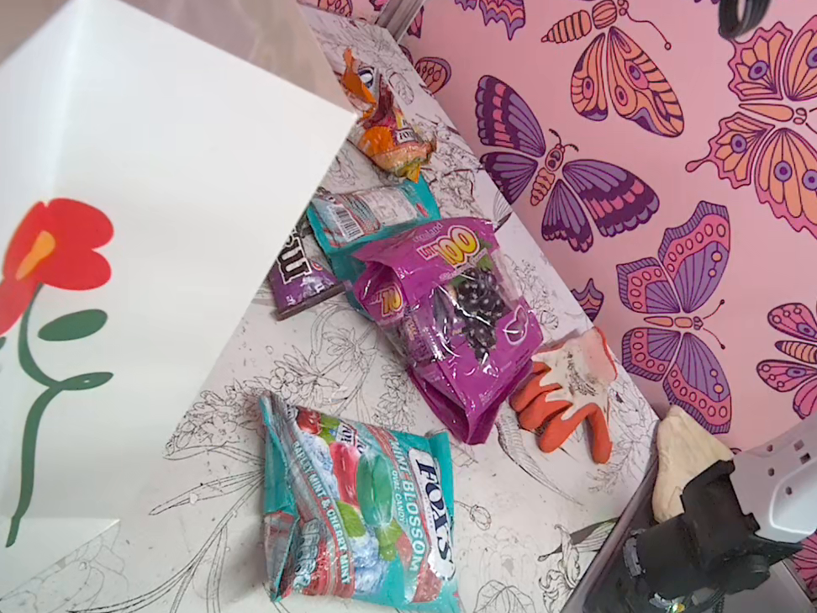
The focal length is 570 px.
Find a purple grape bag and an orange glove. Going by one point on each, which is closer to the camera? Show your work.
Purple grape bag: pixel (434, 290), depth ≈ 46.9 cm
Orange glove: pixel (558, 398), depth ≈ 59.4 cm
Compare the depths: 46.9 < 59.4
Closer to the camera: purple grape bag
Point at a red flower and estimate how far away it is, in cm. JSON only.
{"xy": [59, 235], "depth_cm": 13.3}
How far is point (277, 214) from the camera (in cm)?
15.9
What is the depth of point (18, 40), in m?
0.092
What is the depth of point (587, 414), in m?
0.615
